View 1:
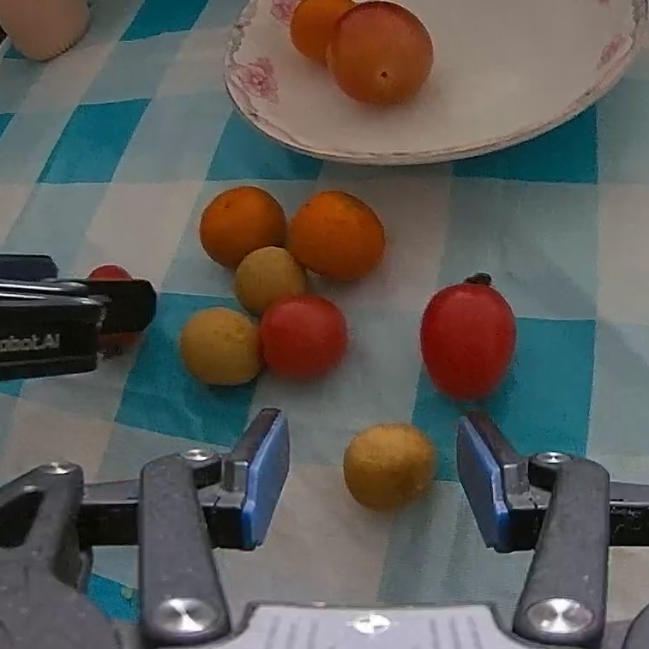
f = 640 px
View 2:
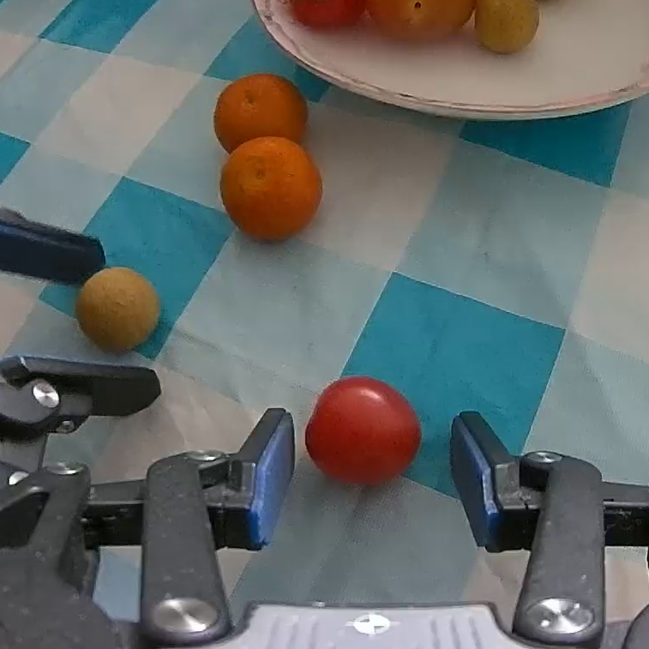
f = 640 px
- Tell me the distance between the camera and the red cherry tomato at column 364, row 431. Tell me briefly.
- Somewhere near 136 mm.
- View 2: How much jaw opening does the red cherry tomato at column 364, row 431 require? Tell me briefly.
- 25 mm, roughly.
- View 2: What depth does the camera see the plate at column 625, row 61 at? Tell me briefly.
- Estimated at 216 mm.
